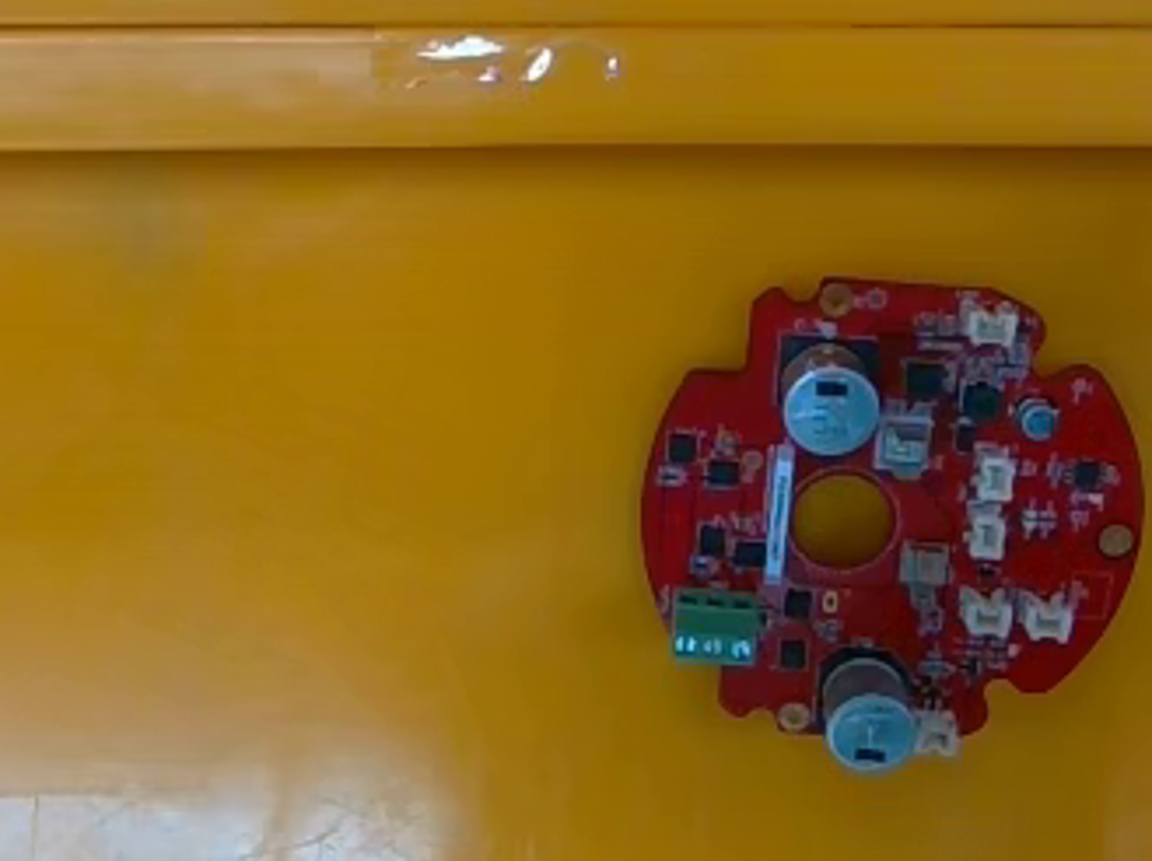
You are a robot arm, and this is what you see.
| the circuit board distance from viewpoint | 25.4 centimeters |
| required jaw opening for the circuit board | 8.8 centimeters |
